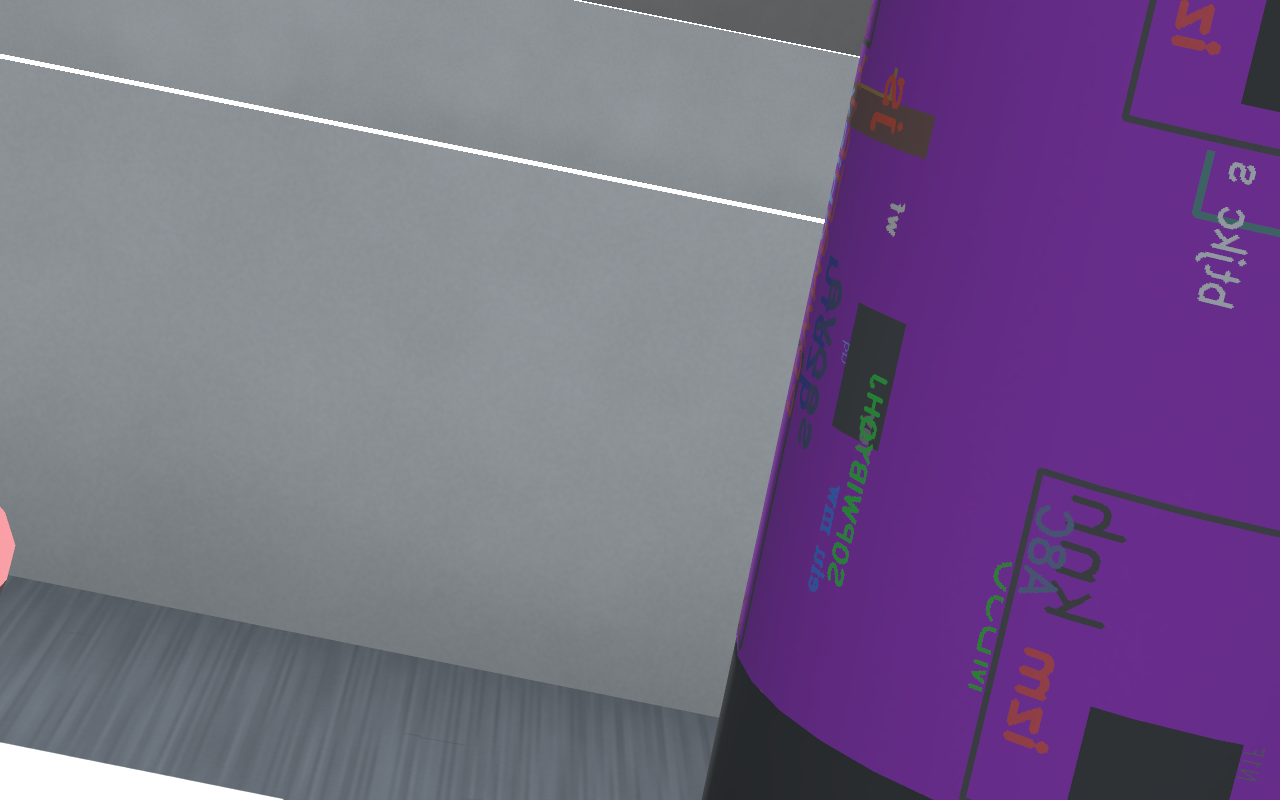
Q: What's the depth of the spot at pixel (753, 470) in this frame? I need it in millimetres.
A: around 351 mm
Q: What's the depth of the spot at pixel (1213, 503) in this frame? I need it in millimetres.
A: around 214 mm
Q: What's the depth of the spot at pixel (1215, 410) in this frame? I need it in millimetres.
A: around 212 mm
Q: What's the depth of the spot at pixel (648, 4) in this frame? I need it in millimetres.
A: around 1300 mm
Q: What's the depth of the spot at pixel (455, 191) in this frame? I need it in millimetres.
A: around 344 mm
